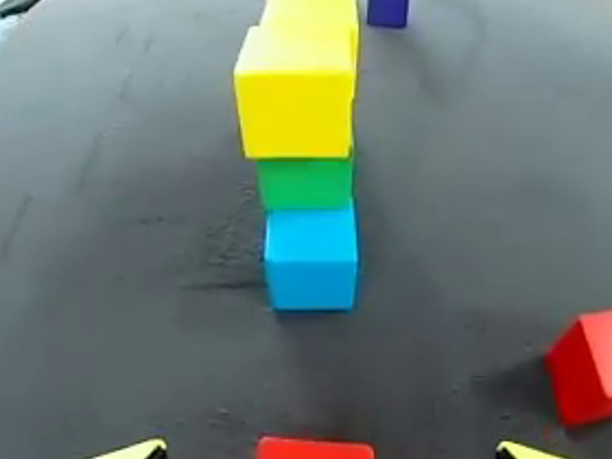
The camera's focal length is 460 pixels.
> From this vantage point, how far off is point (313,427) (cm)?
14
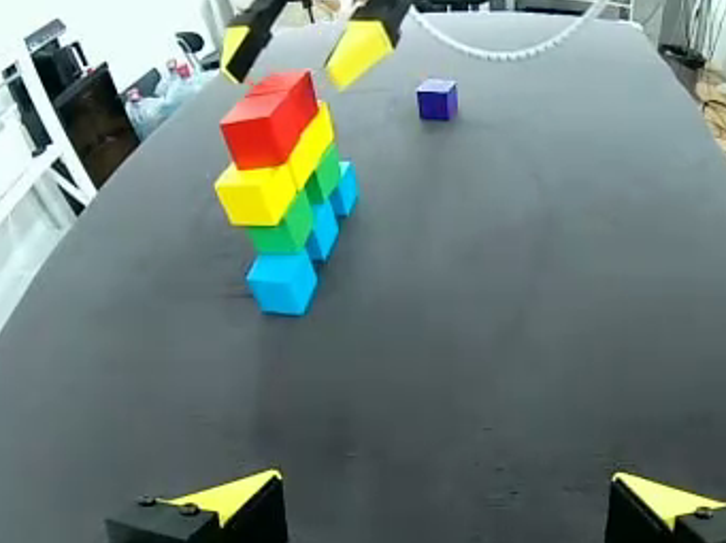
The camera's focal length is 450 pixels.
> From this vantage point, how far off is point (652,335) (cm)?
21
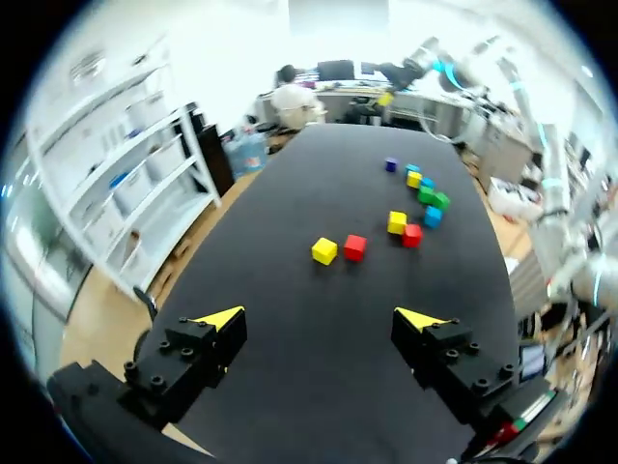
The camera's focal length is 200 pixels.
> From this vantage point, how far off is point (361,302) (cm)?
30
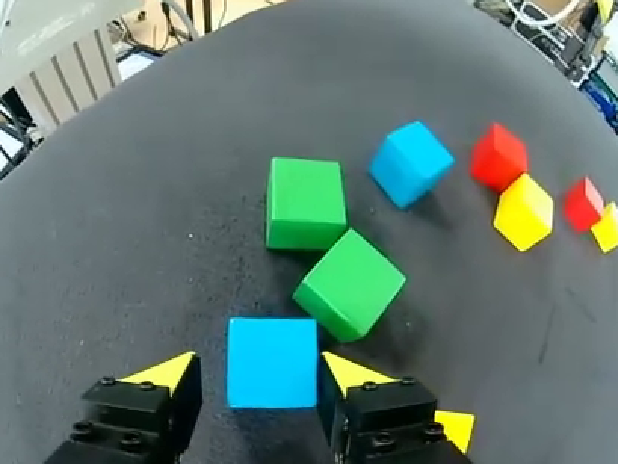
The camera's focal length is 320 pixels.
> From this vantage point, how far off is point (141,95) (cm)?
17
